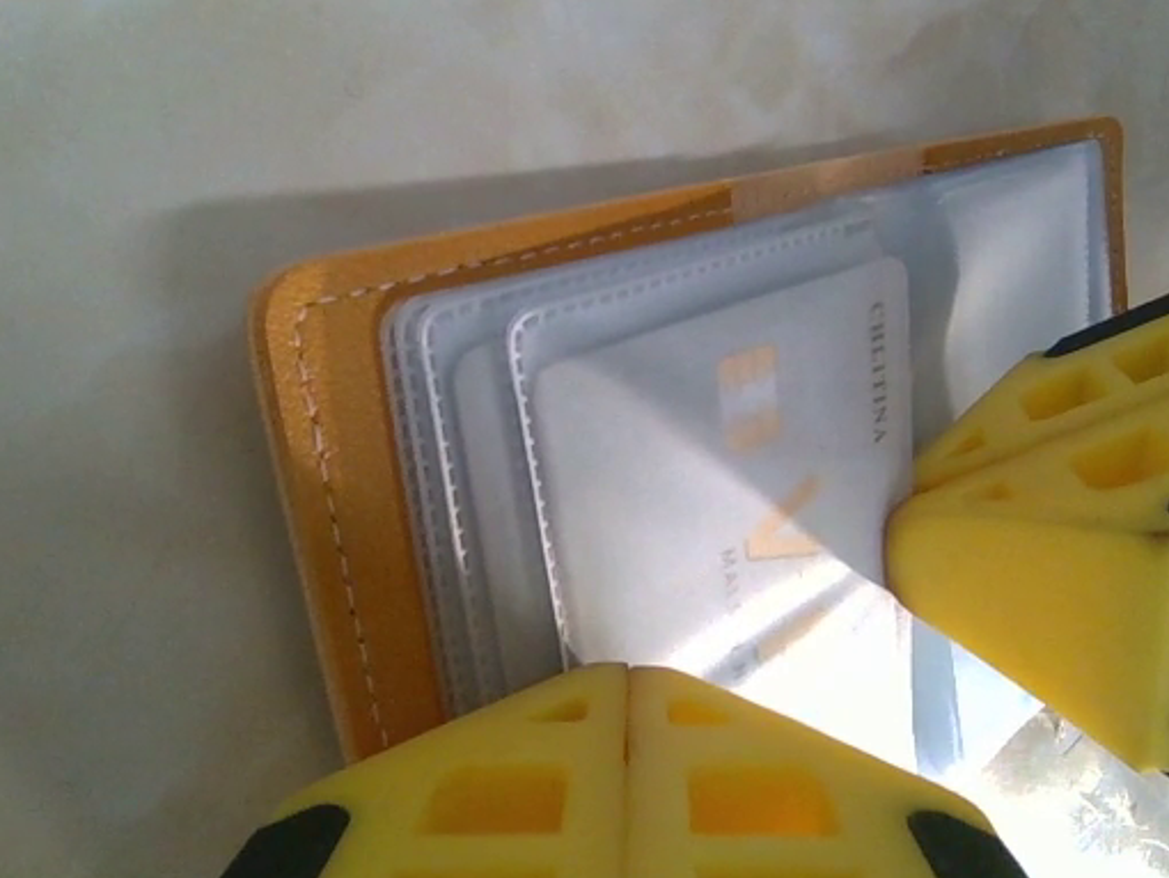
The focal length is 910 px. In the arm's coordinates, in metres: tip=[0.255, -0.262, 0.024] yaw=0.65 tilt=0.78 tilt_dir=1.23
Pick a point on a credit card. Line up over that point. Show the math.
Credit card: pixel (700, 494)
Where the gripper would land: (555, 679)
Gap right in the image ≈ 0.008 m
Gap up in the image ≈ 0.023 m
Image right, in the arm's axes = (cos(yaw), sin(yaw)) = (cos(0.65), sin(0.65)) = (0.796, 0.605)
Image up, in the arm's axes = (-sin(yaw), cos(yaw)) = (-0.605, 0.796)
Move = gap right × image right + gap up × image up = 0.008 × (0.796, 0.605) + 0.023 × (-0.605, 0.796) = (-0.008, 0.023) m
New position = tip + move = (0.255, -0.262) + (-0.008, 0.023) = (0.247, -0.239) m
Length of the move = √((-0.008)² + 0.023²) = 0.024 m
Lined up already (within 0.02 m)? 0.024 ≥ 0.02, so no
